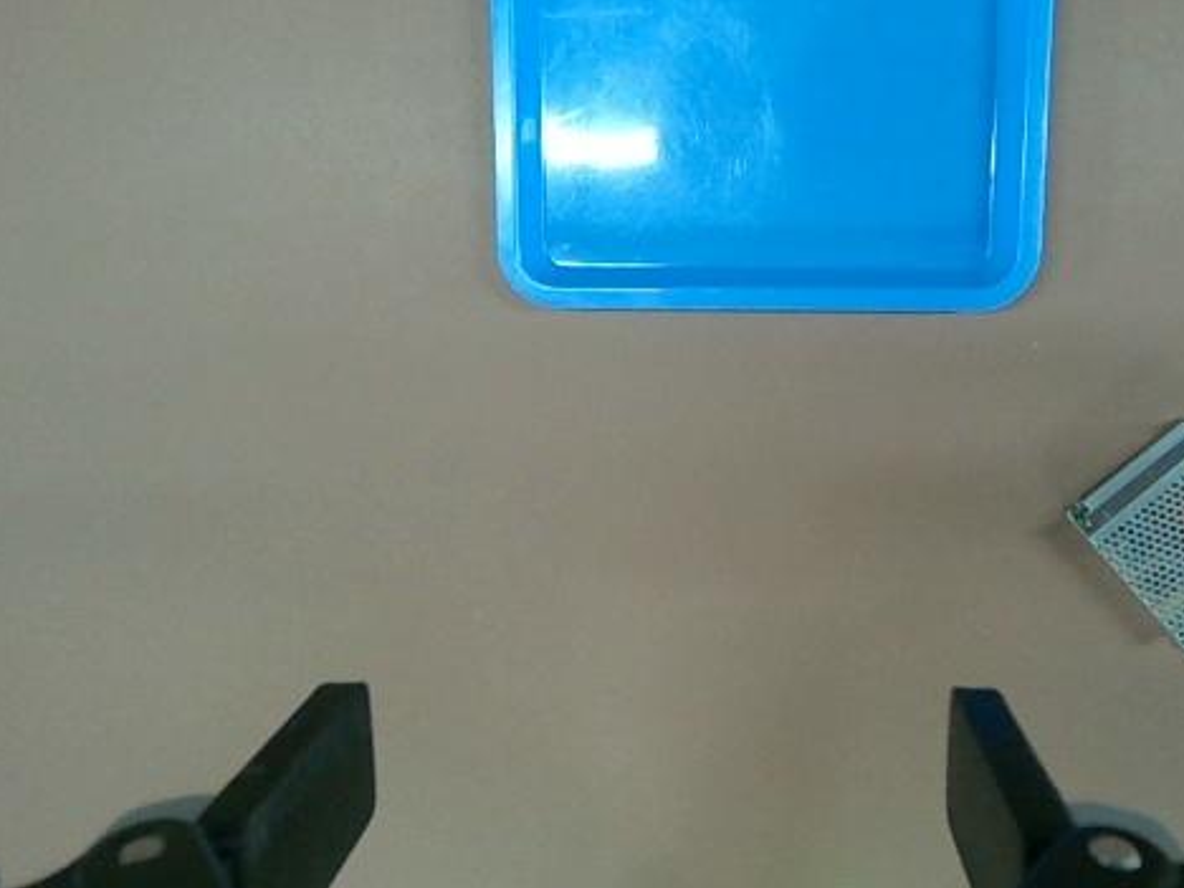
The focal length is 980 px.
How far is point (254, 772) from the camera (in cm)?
12.1
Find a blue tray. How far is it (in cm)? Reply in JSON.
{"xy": [772, 64], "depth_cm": 61.1}
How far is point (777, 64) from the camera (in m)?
0.61
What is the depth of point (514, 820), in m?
0.70
